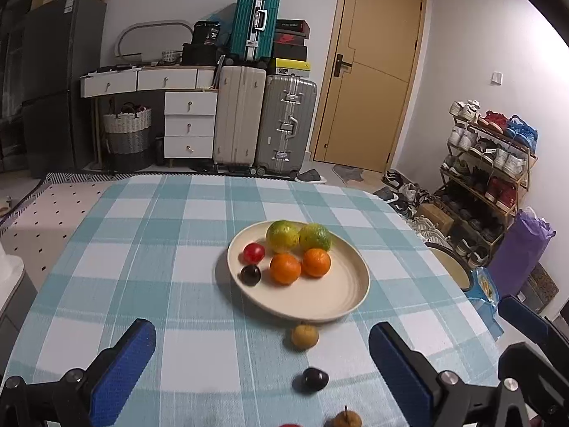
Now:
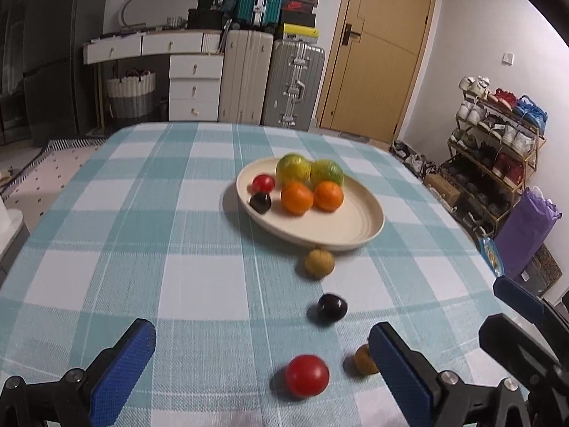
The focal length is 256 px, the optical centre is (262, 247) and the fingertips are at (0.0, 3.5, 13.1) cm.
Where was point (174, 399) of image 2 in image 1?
out of view
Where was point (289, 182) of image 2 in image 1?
[278, 251]
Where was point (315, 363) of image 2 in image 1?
out of view
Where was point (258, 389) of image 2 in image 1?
out of view
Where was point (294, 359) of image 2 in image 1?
out of view
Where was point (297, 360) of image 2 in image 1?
out of view
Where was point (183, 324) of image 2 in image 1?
[183, 396]
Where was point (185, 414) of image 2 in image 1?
out of view
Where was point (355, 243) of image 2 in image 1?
[339, 314]
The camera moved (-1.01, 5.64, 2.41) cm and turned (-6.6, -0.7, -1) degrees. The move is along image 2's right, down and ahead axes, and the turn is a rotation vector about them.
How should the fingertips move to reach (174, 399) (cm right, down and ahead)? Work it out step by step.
In image 1: out of view, so can't triangulate
Depth: about 16.5 cm
Right of the camera: about -6.8 cm
Down from the camera: about 11.8 cm
Offset = (right, down, depth) - fingertips = (-6.8, 11.8, 16.5) - (0.0, 3.5, 13.1) = (-6.8, 8.3, 3.4) cm
Would the fingertips close on that exact spot? no
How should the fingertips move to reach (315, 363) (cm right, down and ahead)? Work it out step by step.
In image 1: out of view, so can't triangulate
Depth: about 17.8 cm
Right of the camera: about 4.1 cm
Down from the camera: about 8.9 cm
Offset = (right, down, depth) - fingertips = (4.1, 8.9, 17.8) - (0.0, 3.5, 13.1) = (4.1, 5.4, 4.7) cm
Would the fingertips close on that exact spot? no
